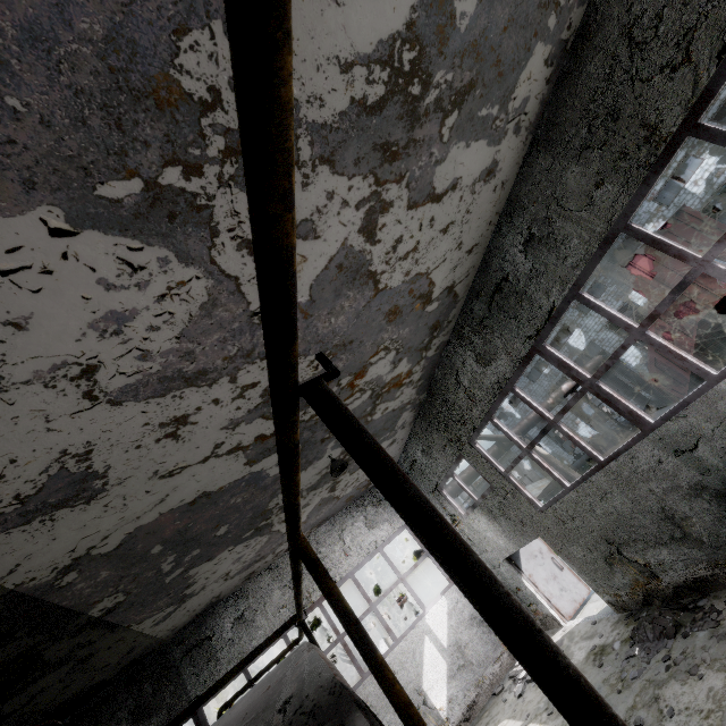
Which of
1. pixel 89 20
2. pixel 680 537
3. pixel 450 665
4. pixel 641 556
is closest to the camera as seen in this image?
pixel 89 20

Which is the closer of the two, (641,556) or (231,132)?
(231,132)

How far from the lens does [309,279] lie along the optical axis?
186 inches

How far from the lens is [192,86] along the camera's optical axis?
268cm

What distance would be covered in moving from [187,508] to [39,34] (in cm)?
643

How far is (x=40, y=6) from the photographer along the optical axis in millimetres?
2020

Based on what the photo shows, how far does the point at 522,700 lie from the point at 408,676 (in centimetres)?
326

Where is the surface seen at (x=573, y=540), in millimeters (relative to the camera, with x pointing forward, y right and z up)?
(8820, 5113, -4314)

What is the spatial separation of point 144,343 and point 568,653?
38.5ft

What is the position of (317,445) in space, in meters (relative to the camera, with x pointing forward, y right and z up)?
(8.33, -1.05, -1.89)

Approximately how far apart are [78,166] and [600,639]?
12.3 m

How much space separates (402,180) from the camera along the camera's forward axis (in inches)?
183

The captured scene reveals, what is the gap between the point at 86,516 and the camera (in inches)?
195

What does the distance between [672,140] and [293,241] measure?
19.9 feet

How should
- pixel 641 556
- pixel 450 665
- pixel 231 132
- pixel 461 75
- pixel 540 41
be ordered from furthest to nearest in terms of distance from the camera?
pixel 450 665, pixel 641 556, pixel 540 41, pixel 461 75, pixel 231 132

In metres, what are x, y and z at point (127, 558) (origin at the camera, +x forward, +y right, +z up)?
(6.29, -4.08, -3.39)

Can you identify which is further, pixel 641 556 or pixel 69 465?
pixel 641 556

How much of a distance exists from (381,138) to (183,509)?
6.56 m

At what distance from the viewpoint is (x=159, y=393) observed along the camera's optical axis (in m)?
4.36

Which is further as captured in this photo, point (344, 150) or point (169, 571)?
point (169, 571)

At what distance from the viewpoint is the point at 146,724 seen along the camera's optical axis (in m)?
9.48

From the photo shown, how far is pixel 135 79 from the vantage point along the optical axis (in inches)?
96.8

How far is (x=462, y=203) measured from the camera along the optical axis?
583 cm
